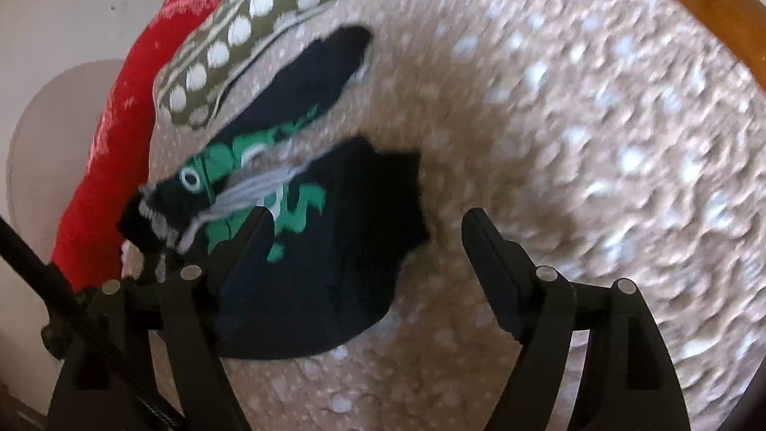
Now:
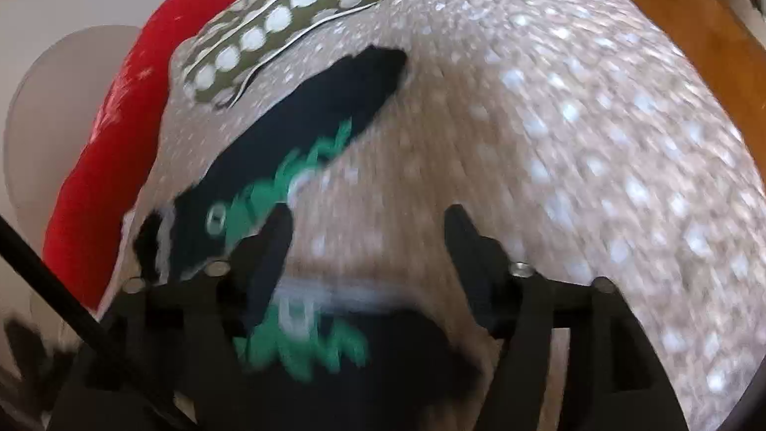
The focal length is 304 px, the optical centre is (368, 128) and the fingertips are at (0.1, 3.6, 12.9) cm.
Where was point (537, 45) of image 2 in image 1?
[491, 8]
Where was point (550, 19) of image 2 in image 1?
out of view
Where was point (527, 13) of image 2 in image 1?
out of view
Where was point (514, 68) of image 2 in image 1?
[466, 37]
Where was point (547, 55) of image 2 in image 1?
[504, 17]
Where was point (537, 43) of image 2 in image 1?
[492, 7]
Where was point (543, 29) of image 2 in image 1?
out of view
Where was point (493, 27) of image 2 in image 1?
[444, 0]
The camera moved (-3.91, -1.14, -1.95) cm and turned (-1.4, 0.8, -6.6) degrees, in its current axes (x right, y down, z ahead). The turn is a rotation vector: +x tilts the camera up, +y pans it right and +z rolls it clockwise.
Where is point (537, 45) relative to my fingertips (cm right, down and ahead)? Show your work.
Same point in image 1: (491, 8)
Lens distortion: too large to triangulate
Depth ~ 19.8 cm
Right of the camera ~ 12.7 cm
Down from the camera ~ -6.3 cm
Offset = (right, down, depth) - fingertips = (12.7, -6.3, 19.8) - (0.1, 3.6, 12.9) = (12.6, -9.9, 6.9) cm
If I closed now, would that point be between the fingertips? no
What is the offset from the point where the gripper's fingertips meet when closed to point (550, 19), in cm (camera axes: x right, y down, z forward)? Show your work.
Same point in image 1: out of view, so can't triangulate
Depth ~ 20.2 cm
Right of the camera ~ 14.6 cm
Down from the camera ~ -8.8 cm
Offset = (right, down, depth) - fingertips = (14.6, -8.8, 20.2) - (0.1, 3.6, 12.9) = (14.5, -12.4, 7.3) cm
If I closed now, would that point be between the fingertips? no
